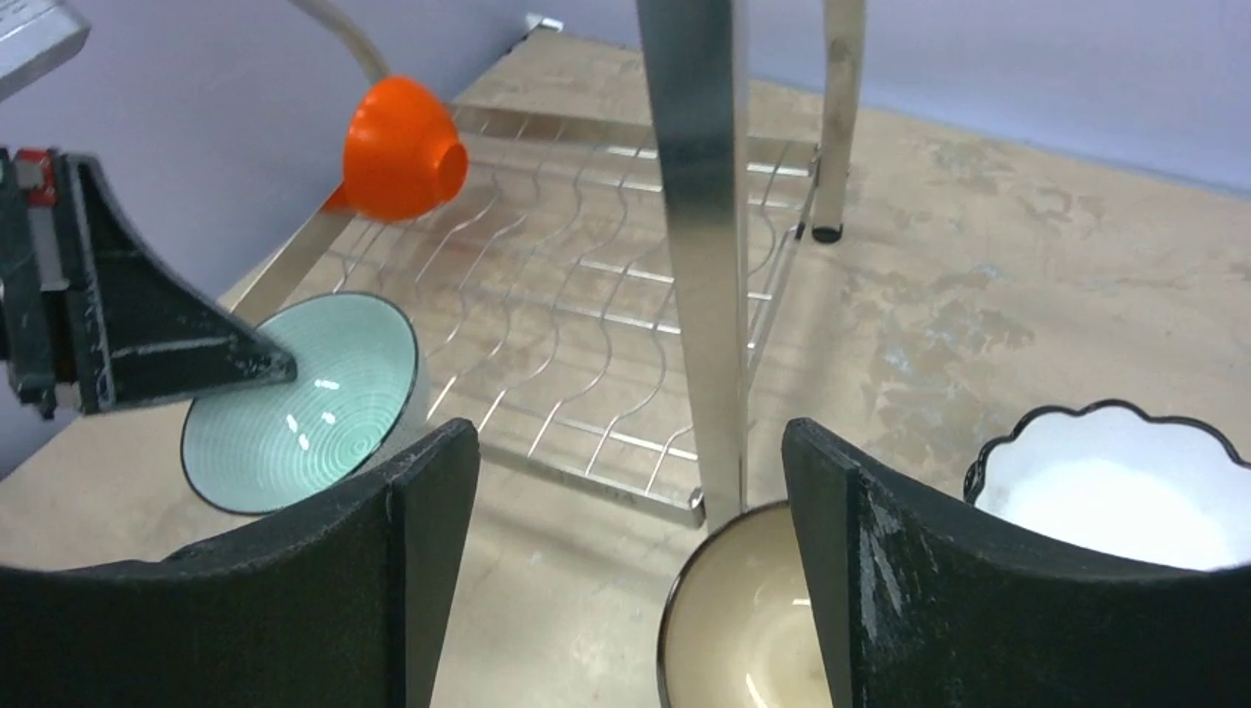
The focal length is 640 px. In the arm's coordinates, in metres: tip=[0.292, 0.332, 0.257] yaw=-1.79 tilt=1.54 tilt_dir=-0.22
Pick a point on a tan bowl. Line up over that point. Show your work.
Tan bowl: pixel (741, 652)
Going straight down, the gripper lands at: (701, 611)
Error right in the image ≈ 0.014 m
Error up in the image ≈ -0.012 m
Image right, in the arm's axes = (cos(yaw), sin(yaw)) = (cos(-1.79), sin(-1.79)) = (-0.217, -0.976)
Image up, in the arm's axes = (-sin(yaw), cos(yaw)) = (0.976, -0.217)
Move = error right · image right + error up · image up = 0.014 · (-0.217, -0.976) + (-0.012) · (0.976, -0.217) = (-0.015, -0.011) m
Goal = tip + move = (0.292, 0.332) + (-0.015, -0.011) = (0.277, 0.321) m
Length of the move = √((-0.015)² + (-0.011)²) = 0.019 m
Already lined up (within 0.02 m)? 0.019 < 0.02, so yes
